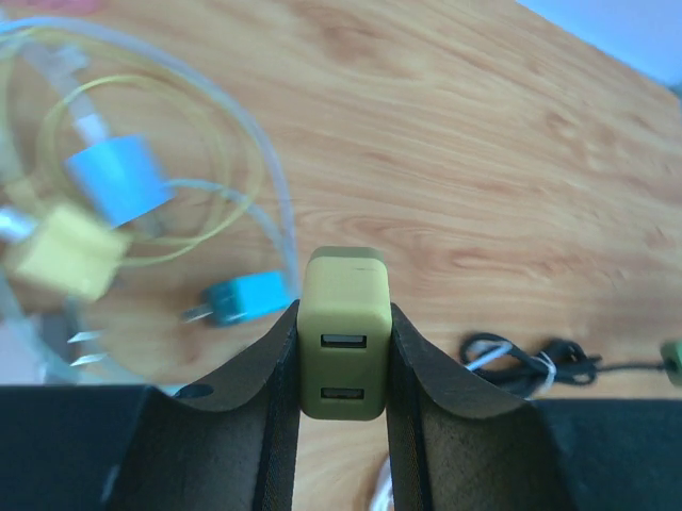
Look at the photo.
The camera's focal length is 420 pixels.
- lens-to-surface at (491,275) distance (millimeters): 409
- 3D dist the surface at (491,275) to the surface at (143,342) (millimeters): 311
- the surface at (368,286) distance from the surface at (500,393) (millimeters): 55
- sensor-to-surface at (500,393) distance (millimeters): 73
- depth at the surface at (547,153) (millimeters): 491
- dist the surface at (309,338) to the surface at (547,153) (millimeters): 473
